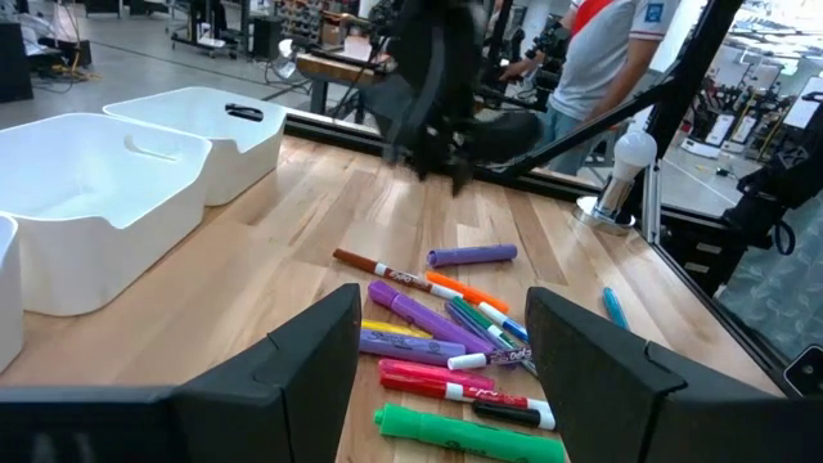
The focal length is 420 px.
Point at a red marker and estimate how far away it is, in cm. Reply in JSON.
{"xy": [432, 387], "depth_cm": 28.9}
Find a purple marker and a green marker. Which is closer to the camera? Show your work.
Purple marker: pixel (383, 295), depth ≈ 37.0 cm
Green marker: pixel (472, 437), depth ≈ 25.5 cm
Comparison: 25.5 < 37.0
Closer to the camera: green marker
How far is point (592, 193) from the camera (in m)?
0.77
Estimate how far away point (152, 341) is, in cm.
28.5
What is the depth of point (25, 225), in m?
0.24
